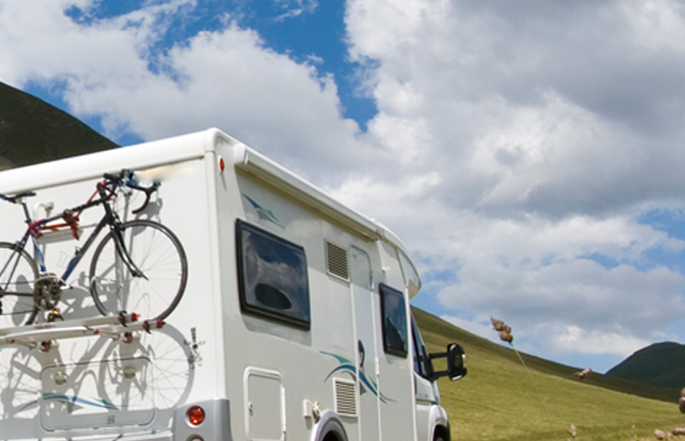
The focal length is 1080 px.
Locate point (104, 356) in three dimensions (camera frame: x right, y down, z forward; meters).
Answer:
(-1.91, 1.10, 8.81)

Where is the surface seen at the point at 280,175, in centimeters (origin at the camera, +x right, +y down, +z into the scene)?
(-56, -40, 968)

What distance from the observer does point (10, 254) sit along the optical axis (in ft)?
30.9

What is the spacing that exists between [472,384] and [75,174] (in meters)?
57.3

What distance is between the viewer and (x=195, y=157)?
29.0 feet

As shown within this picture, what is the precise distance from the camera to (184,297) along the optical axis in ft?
28.2

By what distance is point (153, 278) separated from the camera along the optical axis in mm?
8736

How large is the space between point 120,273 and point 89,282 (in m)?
0.31

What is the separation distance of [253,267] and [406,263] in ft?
14.1

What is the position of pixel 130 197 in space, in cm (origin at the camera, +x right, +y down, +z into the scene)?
(-176, -19, 907)

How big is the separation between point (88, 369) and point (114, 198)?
4.67 feet

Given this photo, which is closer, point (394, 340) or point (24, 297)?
point (24, 297)

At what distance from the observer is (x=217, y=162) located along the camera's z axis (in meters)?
8.79

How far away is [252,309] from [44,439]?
198 cm

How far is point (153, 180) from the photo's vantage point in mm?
9021

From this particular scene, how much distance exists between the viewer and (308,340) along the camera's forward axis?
32.3ft

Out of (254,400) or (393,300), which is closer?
(254,400)

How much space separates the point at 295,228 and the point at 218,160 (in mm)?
1448

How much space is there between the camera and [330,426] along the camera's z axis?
997cm

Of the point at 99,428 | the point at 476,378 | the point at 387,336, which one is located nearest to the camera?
the point at 99,428

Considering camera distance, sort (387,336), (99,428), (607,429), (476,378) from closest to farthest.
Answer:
(99,428) → (387,336) → (607,429) → (476,378)

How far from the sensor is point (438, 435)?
1346 centimetres

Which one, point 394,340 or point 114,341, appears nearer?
point 114,341
